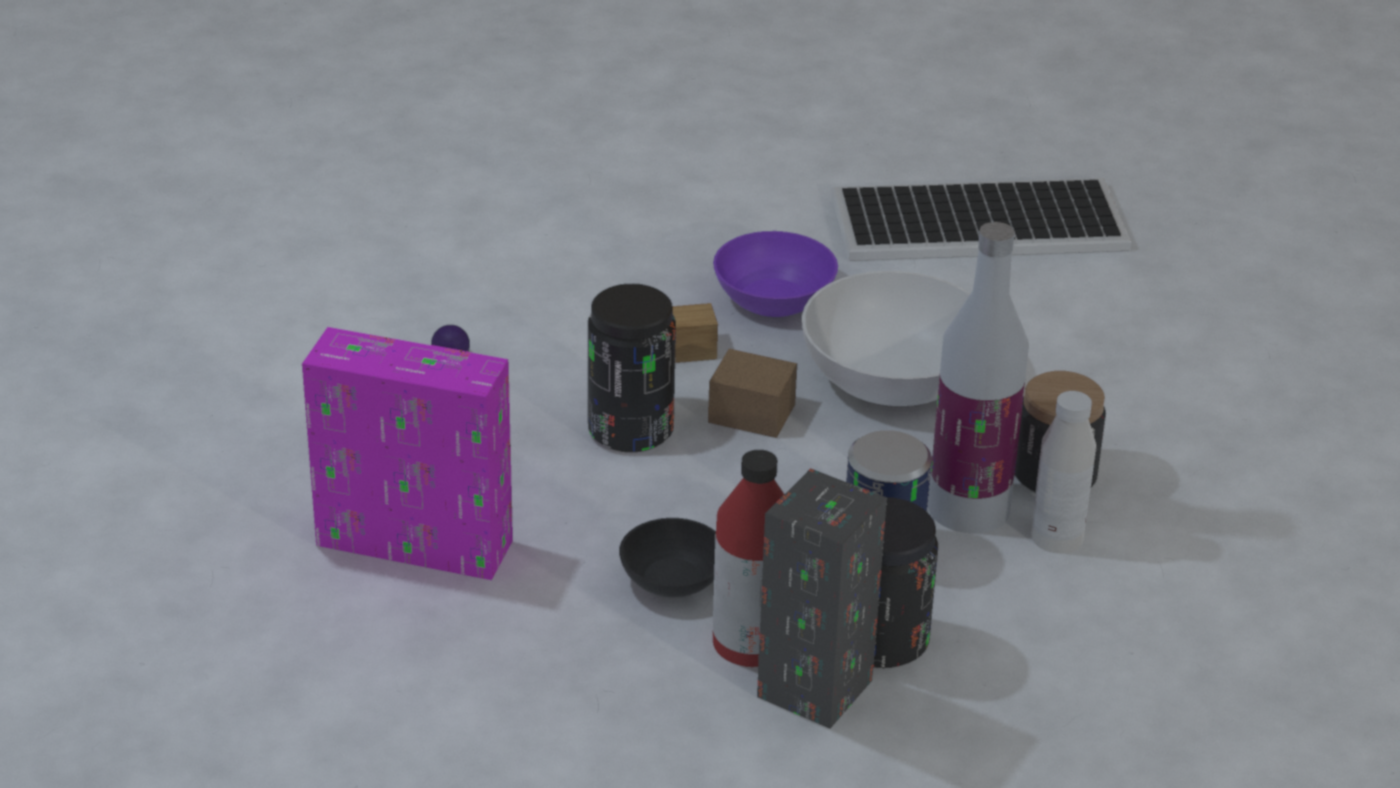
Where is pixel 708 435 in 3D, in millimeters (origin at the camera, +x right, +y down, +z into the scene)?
(8, 40, 2558)

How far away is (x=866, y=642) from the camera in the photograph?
2.234 meters

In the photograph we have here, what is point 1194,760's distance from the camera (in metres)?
2.208

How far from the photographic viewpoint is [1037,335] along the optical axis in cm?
270.7

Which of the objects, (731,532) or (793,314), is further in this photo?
(793,314)

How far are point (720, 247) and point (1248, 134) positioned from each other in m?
0.688

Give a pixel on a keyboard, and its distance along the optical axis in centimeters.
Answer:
[974,204], 287.7 centimeters

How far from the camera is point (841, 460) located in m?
2.530

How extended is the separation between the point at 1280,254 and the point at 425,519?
40.05 inches

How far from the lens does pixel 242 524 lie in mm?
2432

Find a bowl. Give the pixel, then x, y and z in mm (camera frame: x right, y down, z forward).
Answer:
(882, 334), at (182, -59, 2680)

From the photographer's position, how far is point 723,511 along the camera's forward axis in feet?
7.308

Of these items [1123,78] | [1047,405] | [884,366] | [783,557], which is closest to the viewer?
[783,557]

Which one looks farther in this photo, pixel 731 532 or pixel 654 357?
pixel 654 357

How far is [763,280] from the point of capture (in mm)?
2770

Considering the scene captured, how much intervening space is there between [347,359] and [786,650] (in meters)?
0.453

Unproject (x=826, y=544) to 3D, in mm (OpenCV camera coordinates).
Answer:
(100, 119, 2123)

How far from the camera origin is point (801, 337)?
269.5 centimetres
